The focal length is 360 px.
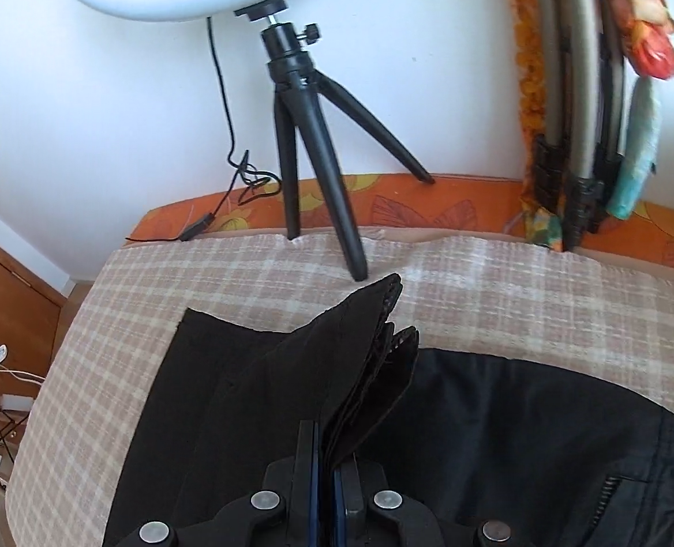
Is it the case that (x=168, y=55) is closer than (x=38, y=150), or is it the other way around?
(x=168, y=55)

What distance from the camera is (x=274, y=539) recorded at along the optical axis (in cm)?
5.9

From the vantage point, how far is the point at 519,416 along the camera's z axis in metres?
0.173

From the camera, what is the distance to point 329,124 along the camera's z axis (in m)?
0.342

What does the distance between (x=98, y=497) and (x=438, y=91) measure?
50.2 centimetres

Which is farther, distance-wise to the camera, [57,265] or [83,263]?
[57,265]

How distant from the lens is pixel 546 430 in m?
0.161

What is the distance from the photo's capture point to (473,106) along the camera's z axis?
26.7 cm

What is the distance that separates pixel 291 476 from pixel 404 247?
0.237 metres

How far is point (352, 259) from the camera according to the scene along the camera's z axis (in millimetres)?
286

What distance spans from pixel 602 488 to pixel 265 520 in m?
0.184

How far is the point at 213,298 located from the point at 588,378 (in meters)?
0.332

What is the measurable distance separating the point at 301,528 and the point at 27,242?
1828 millimetres

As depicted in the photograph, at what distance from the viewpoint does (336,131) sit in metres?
0.349

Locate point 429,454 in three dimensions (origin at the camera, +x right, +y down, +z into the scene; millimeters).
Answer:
(54, 100, 178)

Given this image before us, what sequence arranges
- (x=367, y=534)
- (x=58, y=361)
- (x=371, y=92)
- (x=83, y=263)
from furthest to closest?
(x=83, y=263) > (x=58, y=361) > (x=371, y=92) > (x=367, y=534)

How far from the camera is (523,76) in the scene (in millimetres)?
211

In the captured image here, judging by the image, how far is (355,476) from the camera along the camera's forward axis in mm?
79

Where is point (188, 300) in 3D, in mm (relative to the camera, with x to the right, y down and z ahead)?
(-160, 26, 364)

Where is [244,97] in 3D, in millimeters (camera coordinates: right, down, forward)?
(-93, -192, 340)

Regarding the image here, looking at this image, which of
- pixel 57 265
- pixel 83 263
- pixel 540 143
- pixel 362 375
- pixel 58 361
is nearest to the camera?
pixel 362 375

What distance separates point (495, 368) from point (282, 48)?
0.251 m
